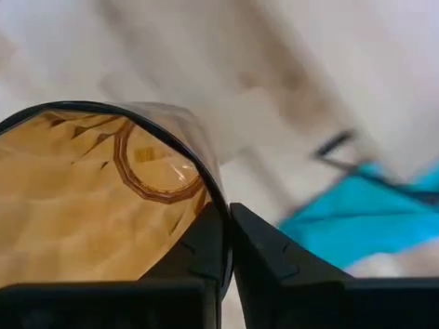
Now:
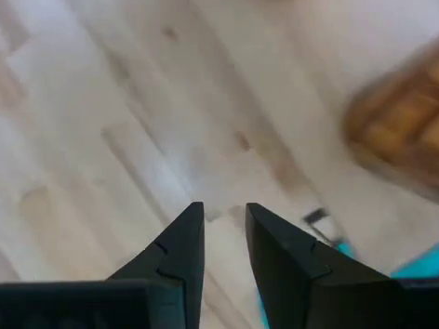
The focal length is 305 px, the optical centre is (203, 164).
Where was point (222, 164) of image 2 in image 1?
[228, 105]
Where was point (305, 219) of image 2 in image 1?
[318, 153]
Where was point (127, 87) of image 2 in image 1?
[121, 32]
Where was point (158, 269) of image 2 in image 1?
on the gripper
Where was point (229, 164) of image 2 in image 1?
[234, 105]
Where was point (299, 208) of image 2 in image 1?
[311, 141]
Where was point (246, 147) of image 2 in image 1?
[250, 86]
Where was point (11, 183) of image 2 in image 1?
hidden
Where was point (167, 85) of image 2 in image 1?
[163, 27]
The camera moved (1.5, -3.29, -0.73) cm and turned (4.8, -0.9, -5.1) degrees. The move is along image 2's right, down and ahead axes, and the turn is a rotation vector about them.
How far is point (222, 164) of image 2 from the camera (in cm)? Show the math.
Match in image 1: (228, 105)
Lens distortion: small
With the camera's turn undone = (228, 105) rotated by (-4.8, 0.9, 5.1) degrees = (236, 134)
Parallax in y = 134 - 164 = -30 px
Pixels from centre = 134 - 164 = -30 px
Depth = (focal length * move down - pixels from centre * move ahead) / parallax = (305 * (-3.29) - (-30) * (-0.73)) / (-30) = (-1003.45 - 21.9) / (-30) = -1025.35 / (-30) = 34.2 cm
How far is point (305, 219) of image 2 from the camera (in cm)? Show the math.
Match in image 1: (318, 153)
Lens distortion: small
With the camera's turn undone = (318, 153) rotated by (-4.8, 0.9, 5.1) degrees = (323, 189)
Parallax in y = 189 - 219 = -30 px
Pixels from centre = 189 - 164 = 25 px
Depth = (focal length * move down - pixels from centre * move ahead) / parallax = (305 * (-3.29) - 25 * (-0.73)) / (-30) = (-1003.45 - (-18.25)) / (-30) = -985.2 / (-30) = 32.8 cm
